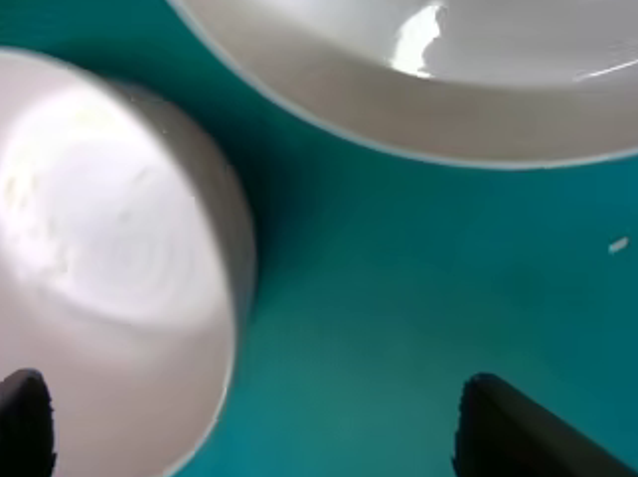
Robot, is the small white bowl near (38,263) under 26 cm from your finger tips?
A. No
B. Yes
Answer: B
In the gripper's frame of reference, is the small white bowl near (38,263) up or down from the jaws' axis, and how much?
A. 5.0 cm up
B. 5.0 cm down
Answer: B
